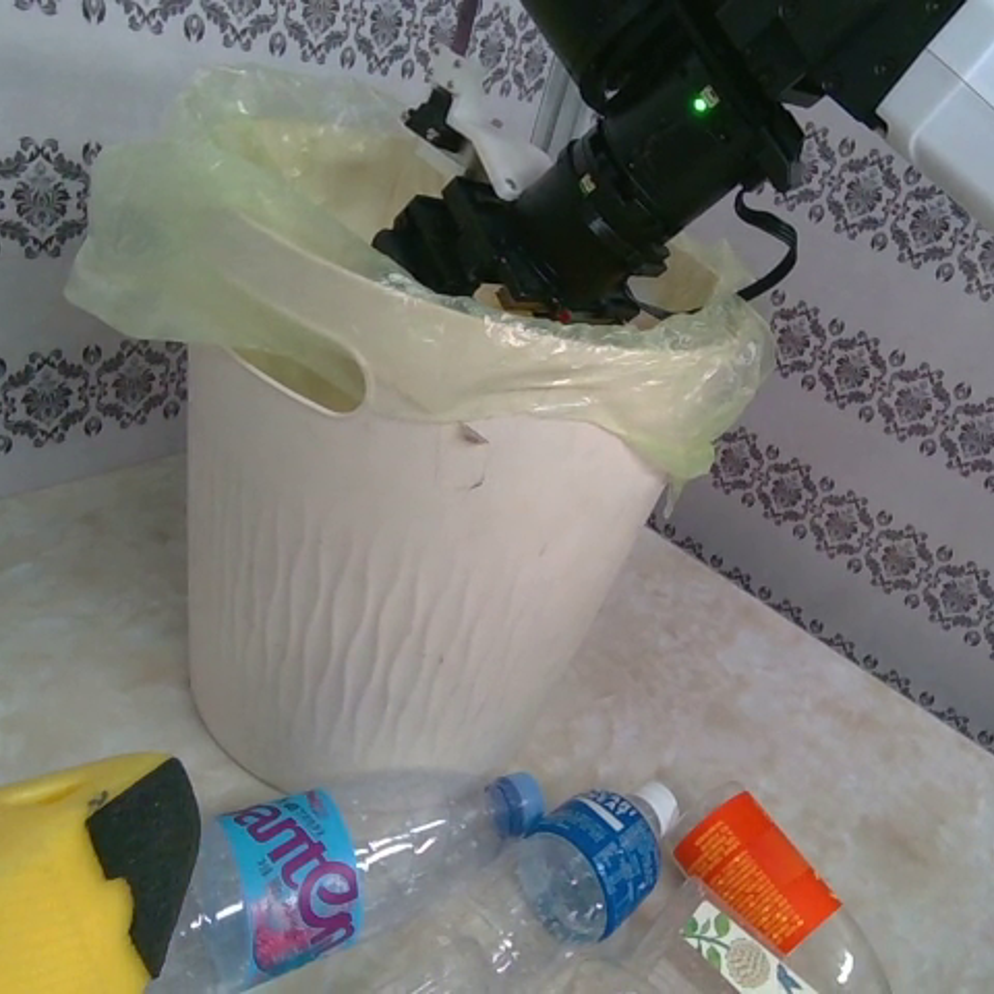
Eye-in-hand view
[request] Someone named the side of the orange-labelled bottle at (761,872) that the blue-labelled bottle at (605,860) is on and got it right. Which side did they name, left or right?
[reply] Left
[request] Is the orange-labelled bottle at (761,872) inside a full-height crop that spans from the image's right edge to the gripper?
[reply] Yes
